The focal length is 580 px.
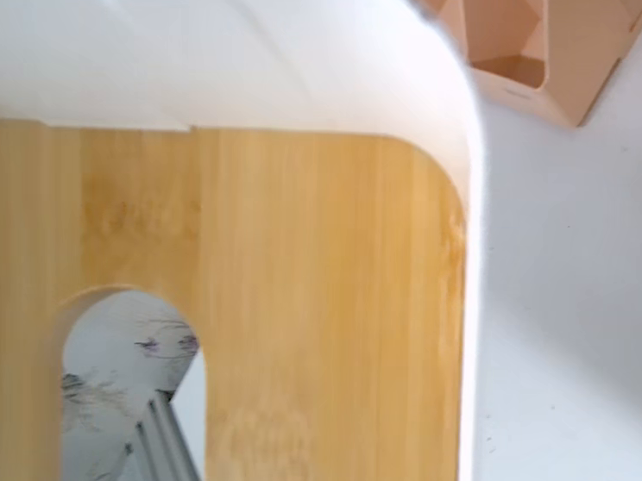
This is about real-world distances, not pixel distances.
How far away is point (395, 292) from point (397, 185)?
0.058 ft

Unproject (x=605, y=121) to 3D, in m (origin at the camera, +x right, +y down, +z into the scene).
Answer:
(0.178, -0.070, 0.348)

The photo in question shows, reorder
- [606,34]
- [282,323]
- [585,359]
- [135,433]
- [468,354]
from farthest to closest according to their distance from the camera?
1. [135,433]
2. [606,34]
3. [585,359]
4. [282,323]
5. [468,354]

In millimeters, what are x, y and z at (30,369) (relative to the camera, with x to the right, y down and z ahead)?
(-54, 24, 123)

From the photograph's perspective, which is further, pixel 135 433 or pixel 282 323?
pixel 135 433

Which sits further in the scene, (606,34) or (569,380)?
(606,34)

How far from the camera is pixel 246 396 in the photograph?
11.0 cm

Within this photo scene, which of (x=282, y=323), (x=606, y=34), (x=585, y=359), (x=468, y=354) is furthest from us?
(x=606, y=34)

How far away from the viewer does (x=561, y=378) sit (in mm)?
304

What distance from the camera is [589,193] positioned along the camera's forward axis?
336 mm

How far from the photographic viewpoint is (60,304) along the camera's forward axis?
122 mm

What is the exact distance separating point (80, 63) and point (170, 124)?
17mm

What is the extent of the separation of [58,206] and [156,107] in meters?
0.03

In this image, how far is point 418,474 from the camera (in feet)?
0.32

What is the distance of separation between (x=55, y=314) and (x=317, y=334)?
2.02 inches

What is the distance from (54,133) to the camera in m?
0.12

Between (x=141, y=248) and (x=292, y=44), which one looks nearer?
(x=292, y=44)

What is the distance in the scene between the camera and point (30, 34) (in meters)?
0.10

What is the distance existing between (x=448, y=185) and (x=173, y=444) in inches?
23.78

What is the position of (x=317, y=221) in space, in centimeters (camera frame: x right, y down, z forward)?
(0.0, -0.3, 10.9)

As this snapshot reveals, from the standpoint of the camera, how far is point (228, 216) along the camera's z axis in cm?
11.4

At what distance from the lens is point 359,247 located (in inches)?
4.16

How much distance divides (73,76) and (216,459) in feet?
0.21
